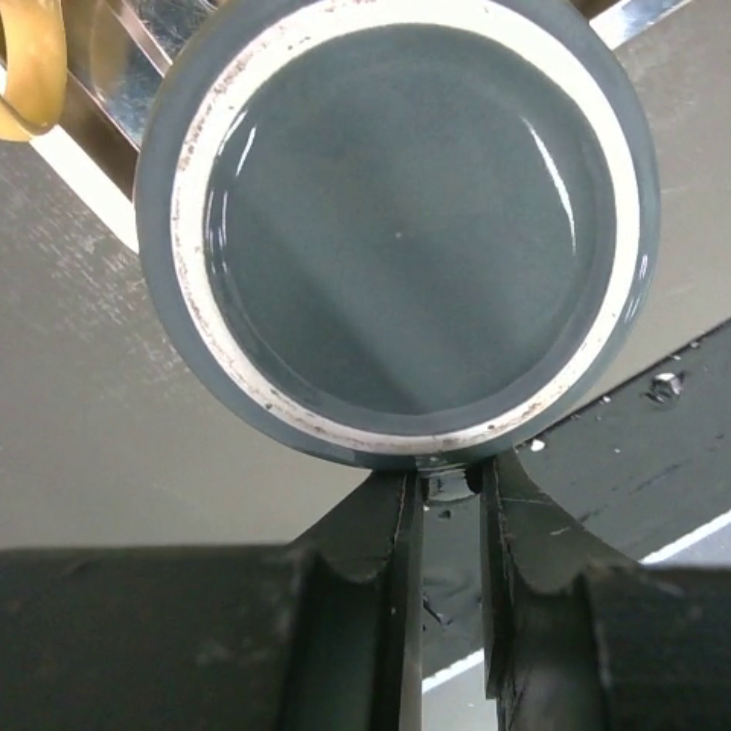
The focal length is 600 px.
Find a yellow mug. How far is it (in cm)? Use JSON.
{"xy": [25, 29], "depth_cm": 14.5}
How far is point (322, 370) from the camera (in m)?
0.10
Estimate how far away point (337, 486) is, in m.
0.27
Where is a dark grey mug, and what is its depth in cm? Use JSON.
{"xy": [398, 197], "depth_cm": 9.3}
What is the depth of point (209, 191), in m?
0.09
